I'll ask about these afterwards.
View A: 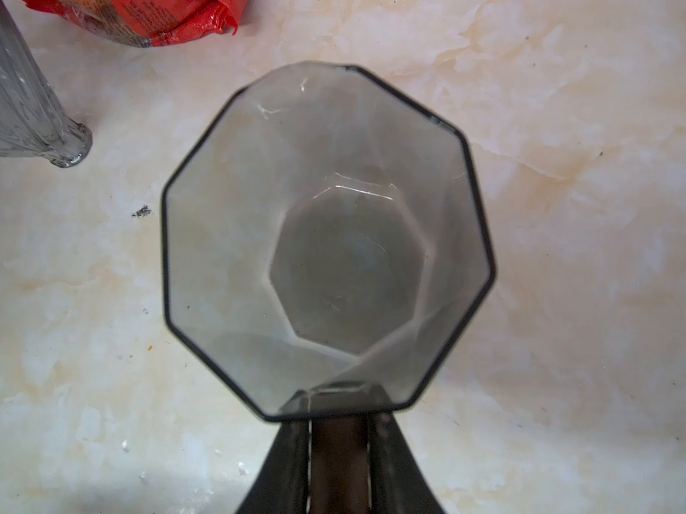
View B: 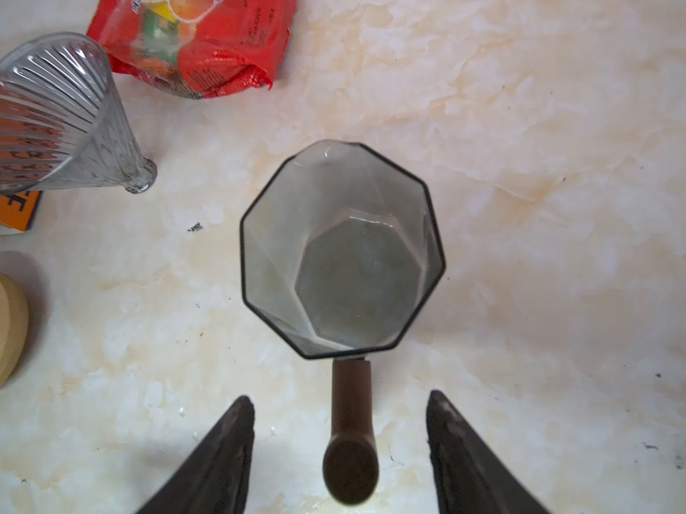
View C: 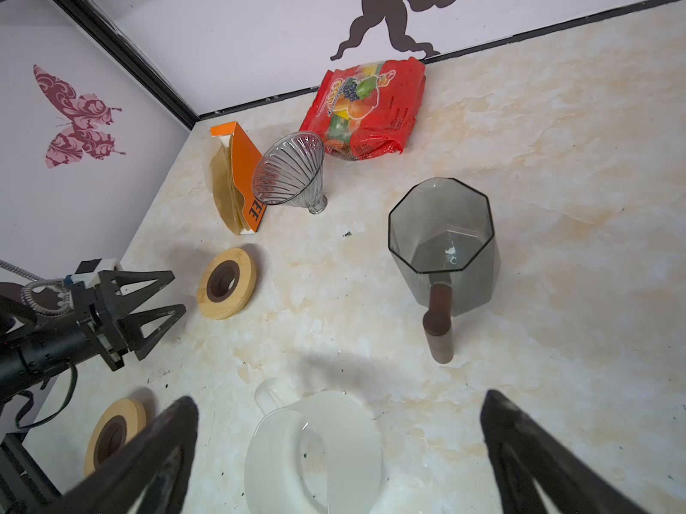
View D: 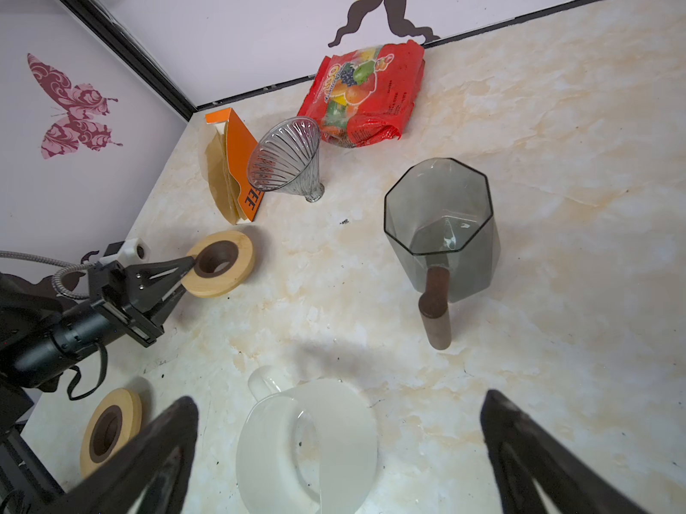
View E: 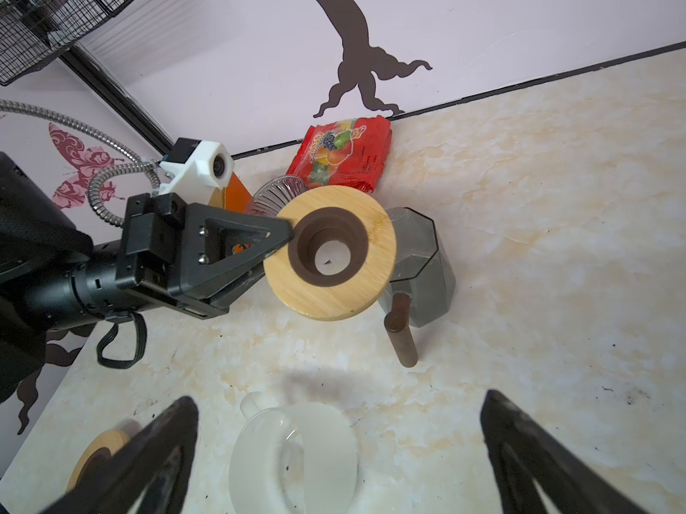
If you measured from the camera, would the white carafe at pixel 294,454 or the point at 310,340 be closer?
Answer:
Between the point at 310,340 and the white carafe at pixel 294,454, the nearer to the camera turns out to be the white carafe at pixel 294,454.
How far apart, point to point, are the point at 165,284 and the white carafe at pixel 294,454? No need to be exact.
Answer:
distance from the point at 165,284 to the white carafe at pixel 294,454 is roughly 228 mm
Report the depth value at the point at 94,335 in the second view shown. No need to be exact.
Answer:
The distance from the camera to the point at 94,335 in the second view shown is 225 mm.
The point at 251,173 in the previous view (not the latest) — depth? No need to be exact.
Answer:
The camera sees the point at 251,173 in the previous view (not the latest) at a depth of 365 mm.
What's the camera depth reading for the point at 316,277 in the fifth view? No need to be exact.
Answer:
In camera coordinates, the point at 316,277 in the fifth view has a depth of 209 mm.
